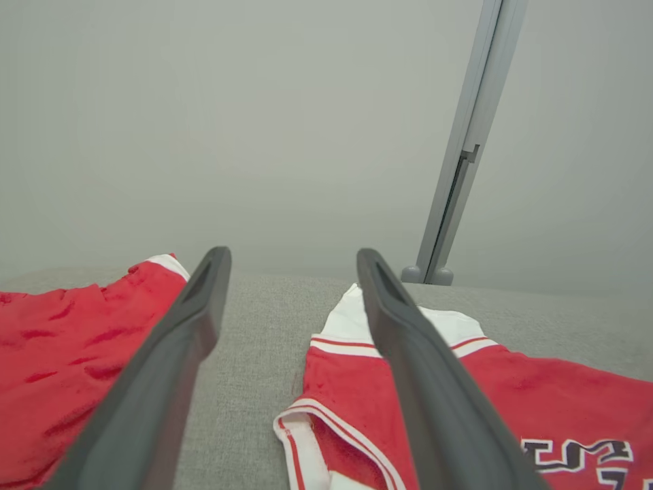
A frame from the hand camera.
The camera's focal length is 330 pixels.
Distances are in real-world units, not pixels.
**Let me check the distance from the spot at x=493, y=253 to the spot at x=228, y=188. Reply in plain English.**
distance from the spot at x=493, y=253 to the spot at x=228, y=188 is roughly 22 in

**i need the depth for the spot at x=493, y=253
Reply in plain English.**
The distance between the lens and the spot at x=493, y=253 is 28 in.

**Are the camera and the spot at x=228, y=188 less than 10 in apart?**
no

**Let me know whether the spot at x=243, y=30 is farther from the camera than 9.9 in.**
yes

